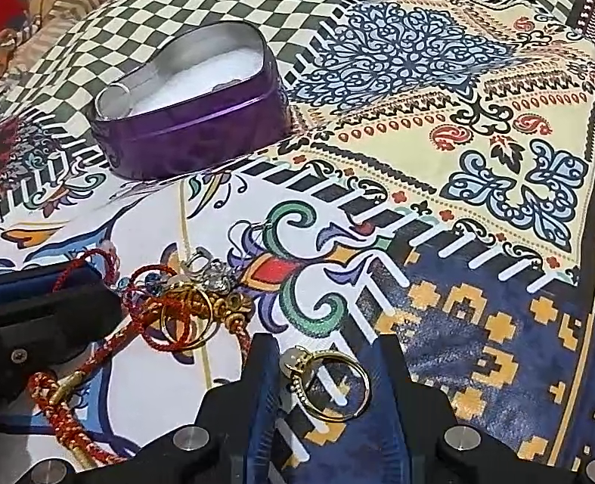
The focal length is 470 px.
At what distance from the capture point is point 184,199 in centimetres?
16.5

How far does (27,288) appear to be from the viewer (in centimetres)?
12.9

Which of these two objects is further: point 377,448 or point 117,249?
point 117,249

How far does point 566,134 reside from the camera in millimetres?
173

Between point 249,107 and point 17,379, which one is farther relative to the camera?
point 249,107

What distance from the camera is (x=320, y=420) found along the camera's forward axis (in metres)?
0.111

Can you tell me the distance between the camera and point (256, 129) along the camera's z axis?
197 mm

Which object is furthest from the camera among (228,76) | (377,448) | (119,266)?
(228,76)

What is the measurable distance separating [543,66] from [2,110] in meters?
0.379

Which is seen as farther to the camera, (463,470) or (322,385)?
(322,385)

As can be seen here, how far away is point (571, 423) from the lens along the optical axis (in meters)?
0.104

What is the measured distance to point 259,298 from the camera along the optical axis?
0.451ft

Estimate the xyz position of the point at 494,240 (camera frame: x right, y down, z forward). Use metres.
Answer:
(0.064, -0.001, 0.143)

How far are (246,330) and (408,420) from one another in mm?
59

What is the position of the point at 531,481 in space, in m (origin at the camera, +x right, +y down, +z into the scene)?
(0.038, 0.040, 0.063)

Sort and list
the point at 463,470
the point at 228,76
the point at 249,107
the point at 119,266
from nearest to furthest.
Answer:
the point at 463,470 < the point at 119,266 < the point at 249,107 < the point at 228,76

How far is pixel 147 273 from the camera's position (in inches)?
5.80

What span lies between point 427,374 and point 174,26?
0.956 ft

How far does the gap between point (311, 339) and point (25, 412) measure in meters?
0.085

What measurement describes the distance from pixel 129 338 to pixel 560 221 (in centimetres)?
15.2

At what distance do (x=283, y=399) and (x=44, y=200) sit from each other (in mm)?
176

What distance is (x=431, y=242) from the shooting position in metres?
0.144

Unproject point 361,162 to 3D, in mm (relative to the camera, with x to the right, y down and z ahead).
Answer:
(23, -29, 167)
